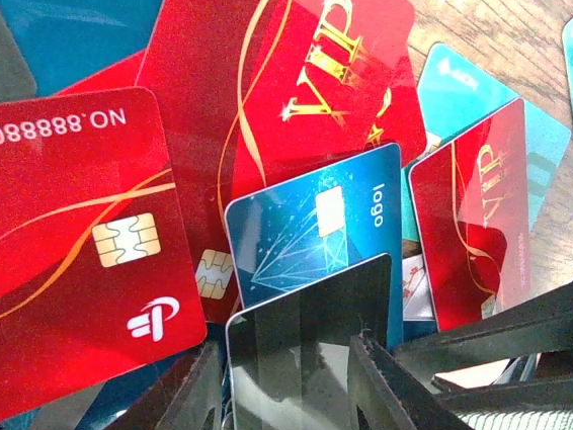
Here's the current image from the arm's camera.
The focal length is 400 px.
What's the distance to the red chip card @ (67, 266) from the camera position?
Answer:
Somewhere near 7.0 centimeters.
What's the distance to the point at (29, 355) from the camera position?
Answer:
Somewhere near 7.0 centimeters.
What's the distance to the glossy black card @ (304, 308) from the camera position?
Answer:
Somewhere near 9.6 centimeters.
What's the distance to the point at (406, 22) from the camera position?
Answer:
Somewhere near 9.7 centimeters.
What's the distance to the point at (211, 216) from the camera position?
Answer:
Somewhere near 8.3 centimeters.
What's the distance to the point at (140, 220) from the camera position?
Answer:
Somewhere near 7.4 centimeters.
